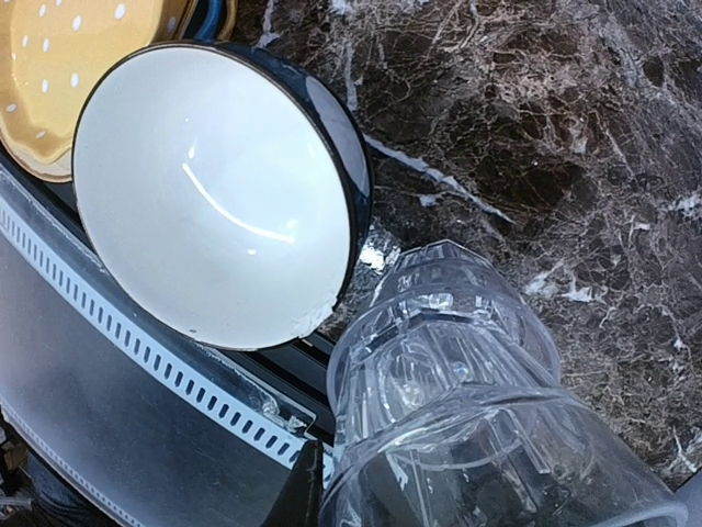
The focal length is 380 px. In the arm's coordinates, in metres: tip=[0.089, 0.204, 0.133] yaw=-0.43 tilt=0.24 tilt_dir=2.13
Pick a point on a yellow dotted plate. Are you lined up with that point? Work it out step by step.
Yellow dotted plate: at (59, 44)
Where the gripper would land: (387, 290)
Gap right in the picture ≈ -0.172 m
Gap up in the picture ≈ 0.152 m
Picture right, in the arm's axes = (cos(yaw), sin(yaw)) = (cos(-0.43), sin(-0.43)) = (0.909, -0.417)
Picture up, in the arm's axes = (-sin(yaw), cos(yaw)) = (0.417, 0.909)
Move = gap right · picture right + gap up · picture up = -0.172 · (0.909, -0.417) + 0.152 · (0.417, 0.909) = (-0.093, 0.210) m
New position = tip + move = (0.089, 0.204) + (-0.093, 0.210) = (-0.004, 0.414) m
Distance to move = √((-0.093)² + 0.210²) = 0.230 m
Lined up (within 0.02 m)? 0.230 ≥ 0.02, so no
